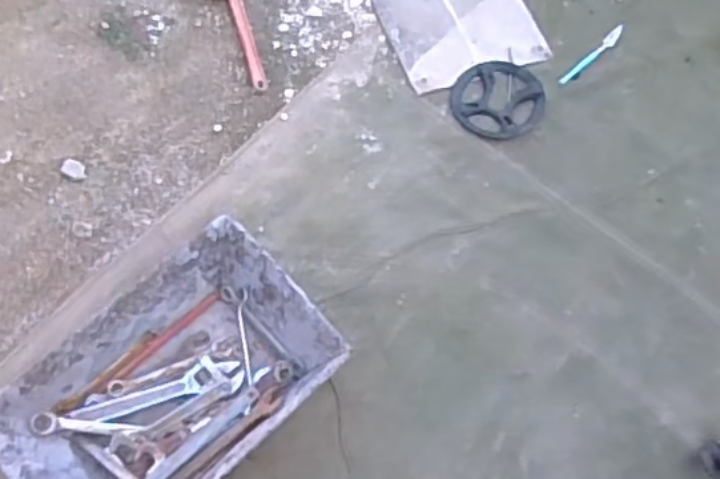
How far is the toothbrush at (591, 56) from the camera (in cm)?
154.3
